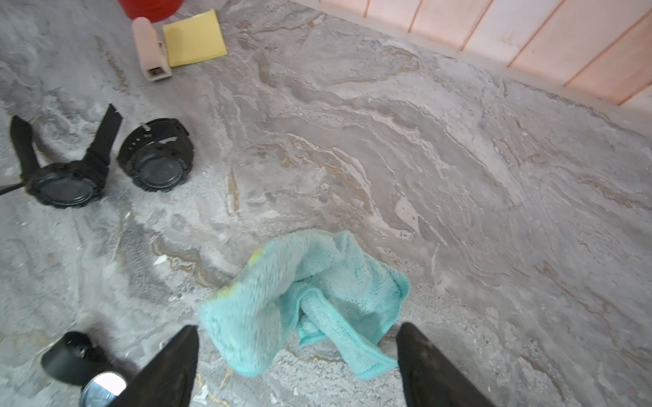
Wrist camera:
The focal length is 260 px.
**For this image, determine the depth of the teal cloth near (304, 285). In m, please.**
0.212

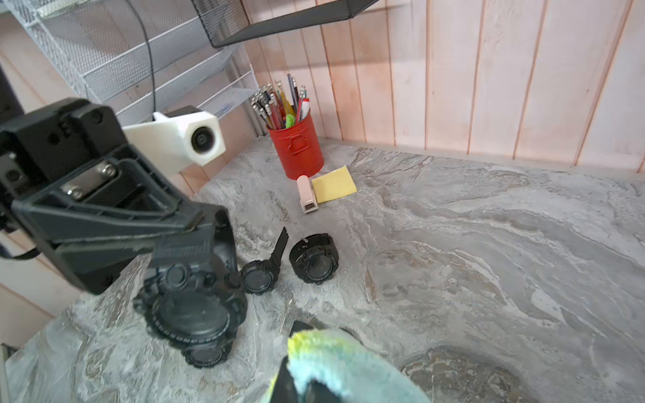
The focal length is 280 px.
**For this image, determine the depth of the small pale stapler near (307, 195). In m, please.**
0.521

